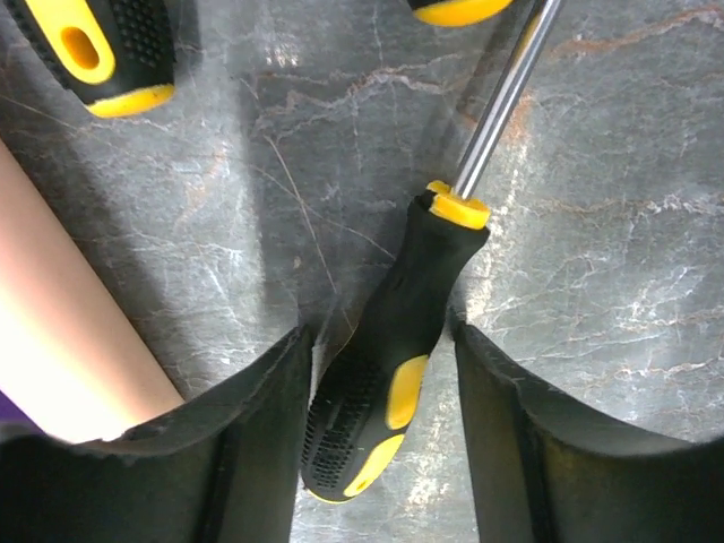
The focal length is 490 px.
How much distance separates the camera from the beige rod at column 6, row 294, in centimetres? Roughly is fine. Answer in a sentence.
Seen from the camera, the beige rod at column 6, row 294 lies at a depth of 11 cm.
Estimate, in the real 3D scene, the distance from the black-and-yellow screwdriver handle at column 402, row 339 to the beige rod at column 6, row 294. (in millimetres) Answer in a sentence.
distance from the black-and-yellow screwdriver handle at column 402, row 339 to the beige rod at column 6, row 294 is roughly 90 mm
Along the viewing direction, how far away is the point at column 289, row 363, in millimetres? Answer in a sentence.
The point at column 289, row 363 lies at roughly 110 mm from the camera.
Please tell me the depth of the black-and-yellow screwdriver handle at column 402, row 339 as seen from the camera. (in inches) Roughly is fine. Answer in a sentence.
The black-and-yellow screwdriver handle at column 402, row 339 appears at a camera distance of 5 in.
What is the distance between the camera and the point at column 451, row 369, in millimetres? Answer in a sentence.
Looking through the camera, the point at column 451, row 369 is about 159 mm away.
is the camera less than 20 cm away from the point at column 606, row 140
Yes.
